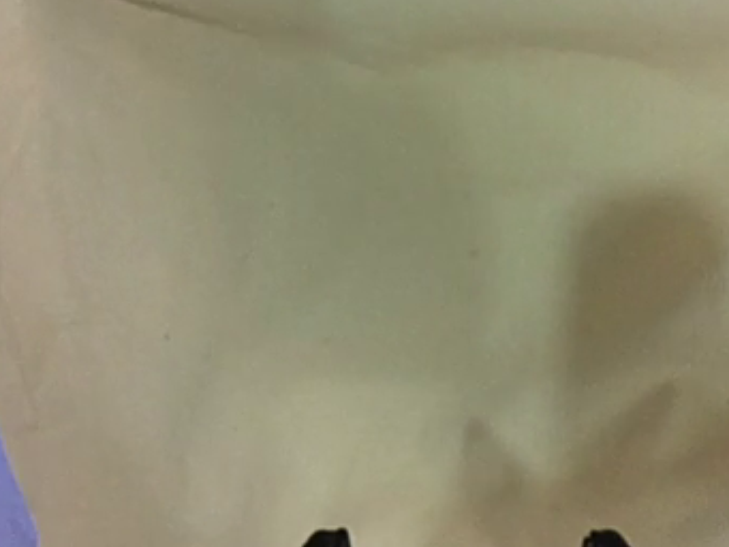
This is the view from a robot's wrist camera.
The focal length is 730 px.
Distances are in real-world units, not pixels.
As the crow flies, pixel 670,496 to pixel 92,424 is 0.18 m.
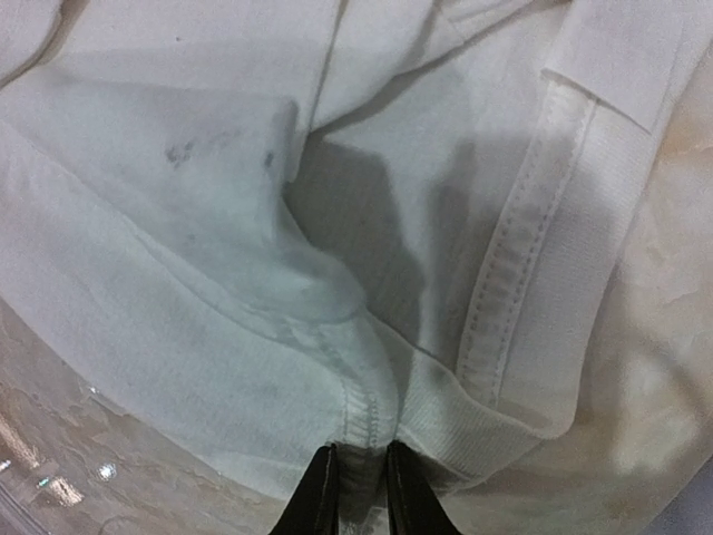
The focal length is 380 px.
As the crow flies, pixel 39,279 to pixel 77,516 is 0.19 m.
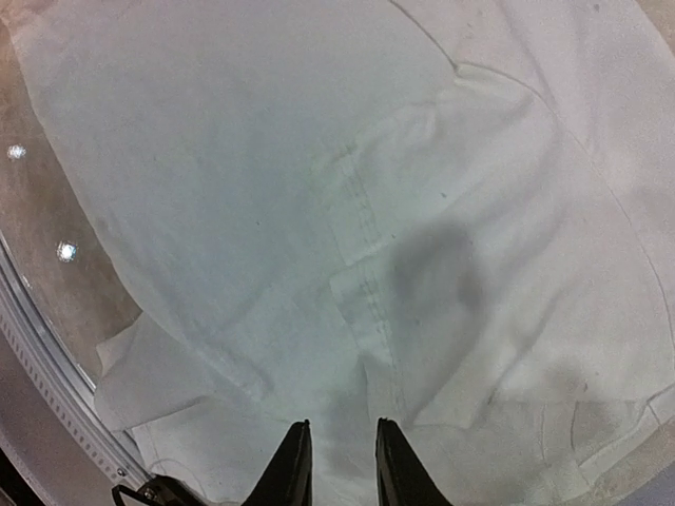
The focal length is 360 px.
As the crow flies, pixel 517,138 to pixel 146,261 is 0.22 m.
